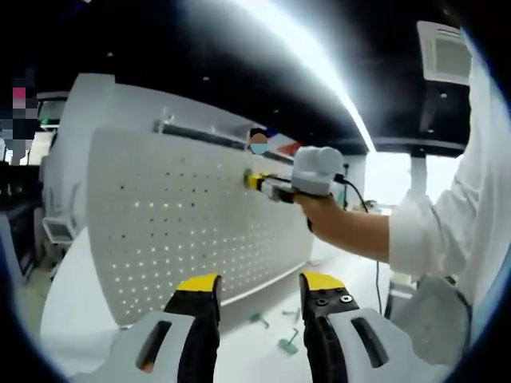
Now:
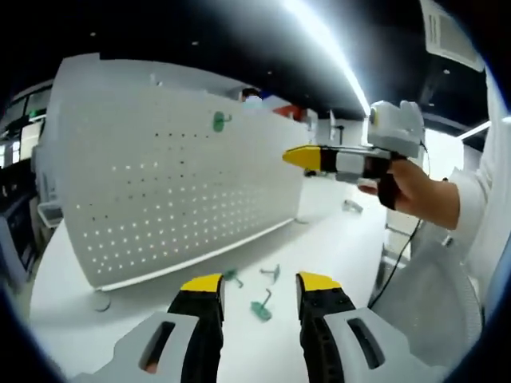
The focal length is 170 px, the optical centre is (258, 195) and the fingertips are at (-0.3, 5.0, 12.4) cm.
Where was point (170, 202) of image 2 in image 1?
[191, 243]
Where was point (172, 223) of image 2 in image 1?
[193, 263]
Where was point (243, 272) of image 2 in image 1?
[267, 314]
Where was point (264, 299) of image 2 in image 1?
[291, 337]
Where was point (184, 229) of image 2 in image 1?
[204, 269]
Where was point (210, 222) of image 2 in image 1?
[228, 263]
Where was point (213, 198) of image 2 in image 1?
[232, 240]
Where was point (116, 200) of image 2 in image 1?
[141, 237]
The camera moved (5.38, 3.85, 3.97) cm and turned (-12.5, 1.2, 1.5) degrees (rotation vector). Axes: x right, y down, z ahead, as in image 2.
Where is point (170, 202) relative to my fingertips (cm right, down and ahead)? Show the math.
In image 1: (191, 243)
Lens distortion: too large to triangulate
Depth by eye ≈ 28.9 cm
Right of the camera ≈ -16.4 cm
Down from the camera ≈ 1.3 cm
Offset = (right, down, depth) - fingertips = (-16.4, 1.3, 28.9) - (-0.3, 5.0, 12.4) = (-16.1, -3.7, 16.5) cm
Would closing now pinch that exact spot? no
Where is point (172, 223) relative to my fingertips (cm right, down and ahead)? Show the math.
In image 1: (193, 263)
Lens distortion: too large to triangulate
Depth by eye ≈ 30.1 cm
Right of the camera ≈ -16.7 cm
Down from the camera ≈ 5.6 cm
Offset = (right, down, depth) - fingertips = (-16.7, 5.6, 30.1) - (-0.3, 5.0, 12.4) = (-16.4, 0.6, 17.7) cm
Would closing now pinch that exact spot? no
